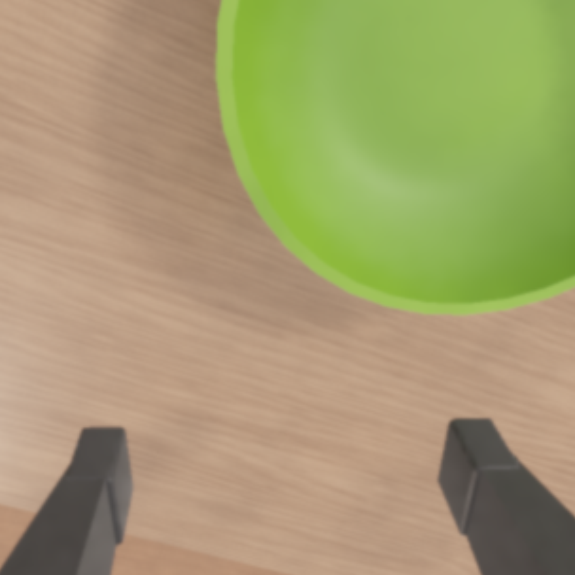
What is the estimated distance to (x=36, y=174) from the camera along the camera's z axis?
14.8 centimetres

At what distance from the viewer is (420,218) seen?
154mm

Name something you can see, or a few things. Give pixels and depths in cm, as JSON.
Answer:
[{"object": "bowl", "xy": [502, 19], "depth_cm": 13.9}]

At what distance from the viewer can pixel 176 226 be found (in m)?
0.159

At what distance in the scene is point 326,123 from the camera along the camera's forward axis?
14.4 cm

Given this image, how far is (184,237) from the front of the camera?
0.161 metres

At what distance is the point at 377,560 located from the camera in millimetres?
233
